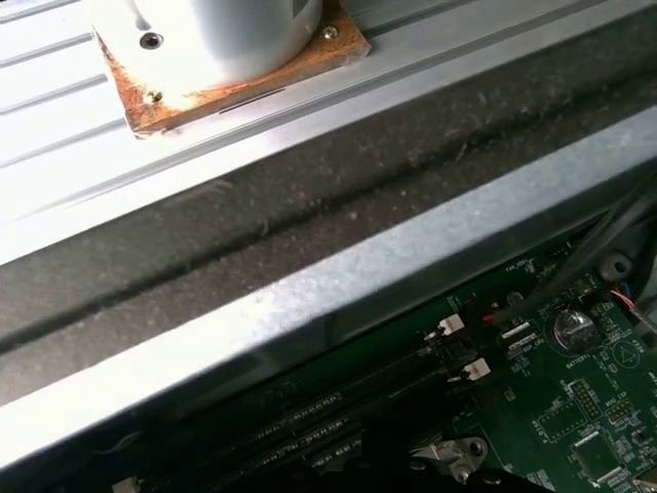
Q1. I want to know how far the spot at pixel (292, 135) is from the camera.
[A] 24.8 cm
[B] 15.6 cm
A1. A

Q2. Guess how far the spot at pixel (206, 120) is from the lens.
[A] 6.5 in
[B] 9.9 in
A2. B

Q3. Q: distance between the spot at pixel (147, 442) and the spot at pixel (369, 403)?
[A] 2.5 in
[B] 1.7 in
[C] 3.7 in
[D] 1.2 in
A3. C

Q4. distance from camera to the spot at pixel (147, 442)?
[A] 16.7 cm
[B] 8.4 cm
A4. A

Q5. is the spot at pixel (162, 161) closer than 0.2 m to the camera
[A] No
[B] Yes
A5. A

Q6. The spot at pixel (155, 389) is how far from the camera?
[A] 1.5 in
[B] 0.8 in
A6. A

